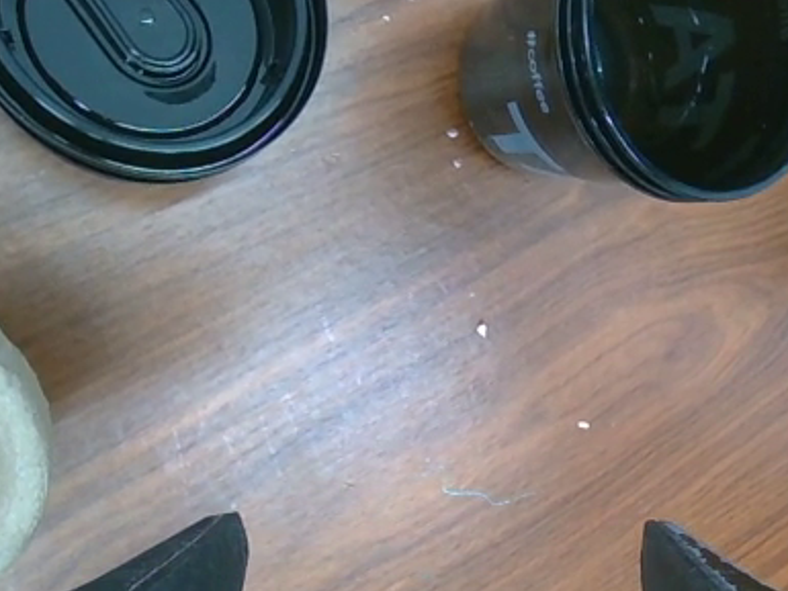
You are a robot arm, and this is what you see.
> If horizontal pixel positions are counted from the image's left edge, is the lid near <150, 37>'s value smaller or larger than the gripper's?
smaller
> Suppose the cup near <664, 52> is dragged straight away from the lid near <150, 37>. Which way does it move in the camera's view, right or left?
right
